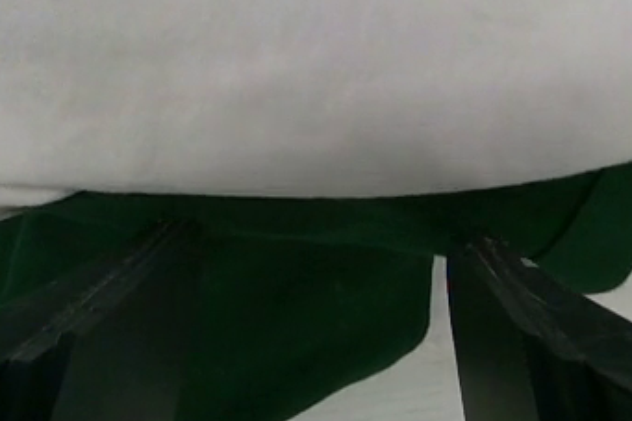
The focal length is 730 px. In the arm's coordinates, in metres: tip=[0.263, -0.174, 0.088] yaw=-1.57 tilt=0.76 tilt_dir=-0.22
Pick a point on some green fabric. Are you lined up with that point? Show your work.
Green fabric: at (314, 284)
Going straight down, the gripper lands at: (316, 233)
Offset right in the image ~ 0.003 m
Offset up in the image ~ -0.019 m
Image right, in the arm's axes = (cos(yaw), sin(yaw)) = (cos(-1.57), sin(-1.57)) = (0.001, -1.000)
Image up, in the arm's axes = (-sin(yaw), cos(yaw)) = (1.000, 0.001)
Move = offset right * image right + offset up * image up = 0.003 * (0.001, -1.000) + (-0.019) * (1.000, 0.001) = (-0.019, -0.003) m
New position = tip + move = (0.263, -0.174) + (-0.019, -0.003) = (0.244, -0.177) m
Distance to move = sqrt((-0.019)**2 + (-0.003)**2) = 0.019 m
Lined up (within 0.02 m)? 0.019 < 0.02, so yes
